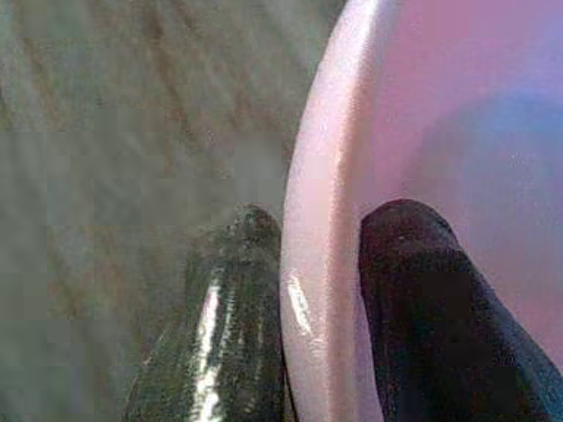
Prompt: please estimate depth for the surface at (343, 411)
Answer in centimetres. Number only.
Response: 6.6

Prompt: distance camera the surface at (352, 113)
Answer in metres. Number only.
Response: 0.062

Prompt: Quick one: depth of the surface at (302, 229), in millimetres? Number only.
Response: 70

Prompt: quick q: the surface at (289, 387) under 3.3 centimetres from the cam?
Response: No

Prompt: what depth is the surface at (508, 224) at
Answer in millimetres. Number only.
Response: 134

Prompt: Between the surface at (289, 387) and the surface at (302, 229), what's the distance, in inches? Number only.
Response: 0.8

